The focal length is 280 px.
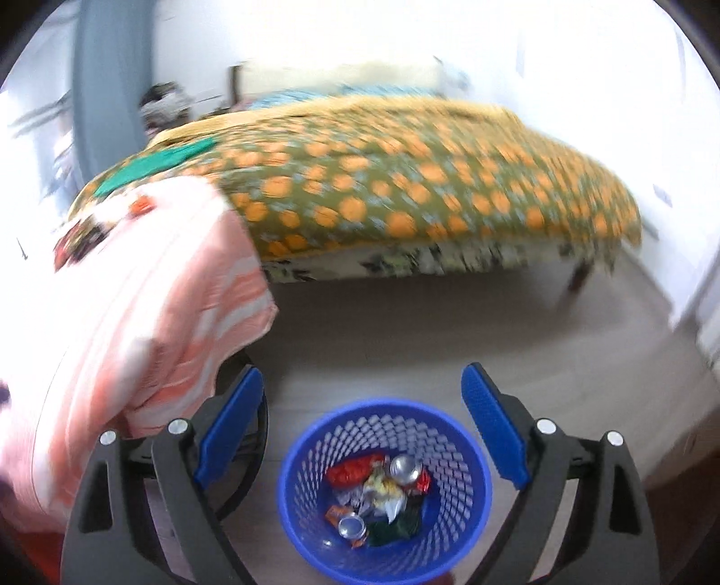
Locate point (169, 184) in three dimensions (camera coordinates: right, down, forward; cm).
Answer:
(-36.3, -21.7, 40.6)

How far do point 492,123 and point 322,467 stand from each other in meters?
1.316

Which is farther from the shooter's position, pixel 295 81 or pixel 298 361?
pixel 295 81

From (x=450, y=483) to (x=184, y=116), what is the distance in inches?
113.92

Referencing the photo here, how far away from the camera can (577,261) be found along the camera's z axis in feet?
2.298

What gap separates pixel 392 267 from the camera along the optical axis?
667mm

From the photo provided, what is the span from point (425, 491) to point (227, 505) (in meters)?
0.396

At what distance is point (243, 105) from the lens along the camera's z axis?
1650mm

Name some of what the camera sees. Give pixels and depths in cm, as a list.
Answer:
- red wrapper (353, 470): 42.0 cm
- pink striped cloth (134, 324): 15.7 cm
- crumpled yellowish bag (383, 492): 38.0 cm
- blue basket (296, 468): 29.7 cm
- dark green packet (400, 524): 34.8 cm

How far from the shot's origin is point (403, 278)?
3.012ft

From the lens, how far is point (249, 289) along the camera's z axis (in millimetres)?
453

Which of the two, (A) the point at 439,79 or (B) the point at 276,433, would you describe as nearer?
(B) the point at 276,433

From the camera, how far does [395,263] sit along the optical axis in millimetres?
657

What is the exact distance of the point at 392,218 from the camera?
0.475 meters

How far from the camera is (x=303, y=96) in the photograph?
5.176 feet

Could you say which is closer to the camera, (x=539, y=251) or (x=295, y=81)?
(x=539, y=251)

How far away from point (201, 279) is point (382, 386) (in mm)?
513

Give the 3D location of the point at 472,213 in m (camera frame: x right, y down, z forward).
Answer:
(0.214, -0.159, 0.479)
